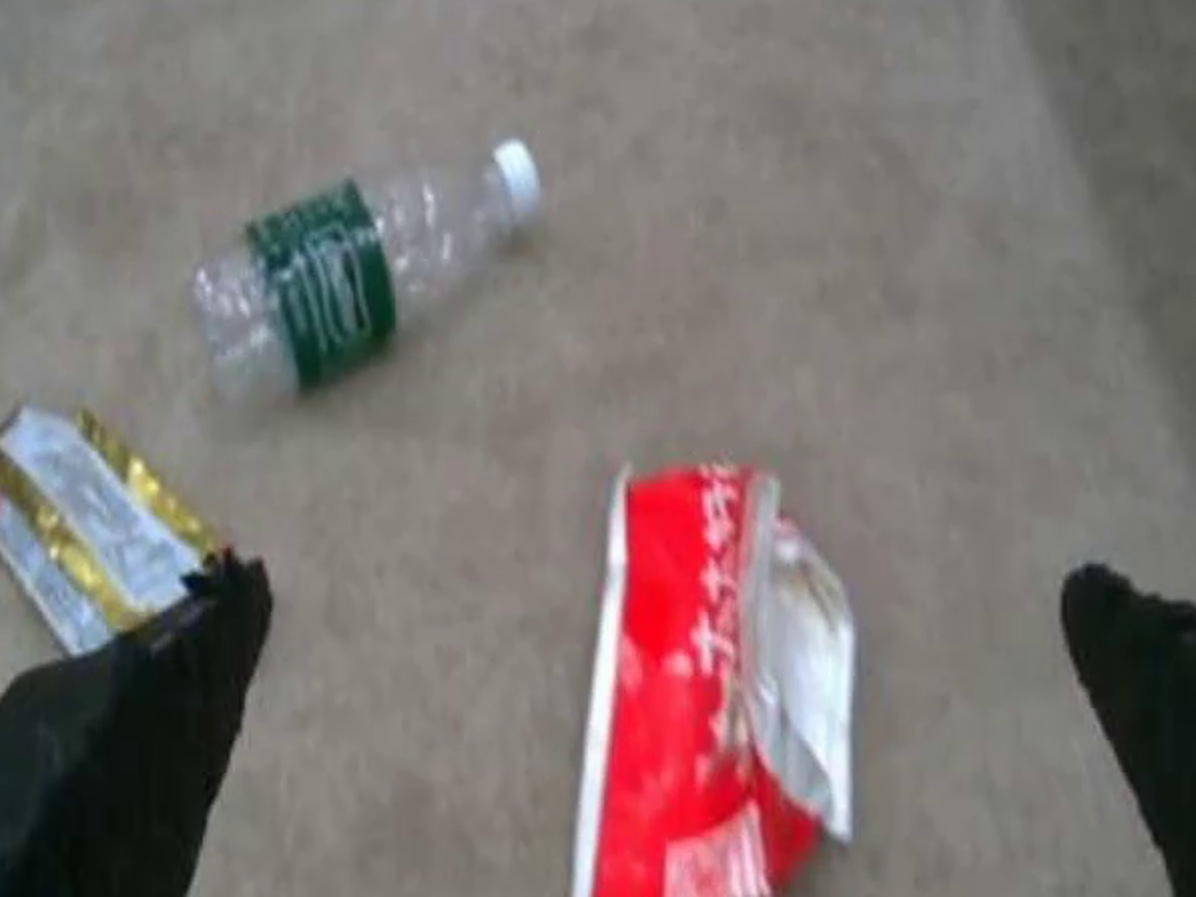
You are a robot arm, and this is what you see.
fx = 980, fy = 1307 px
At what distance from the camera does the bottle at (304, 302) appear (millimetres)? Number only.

454

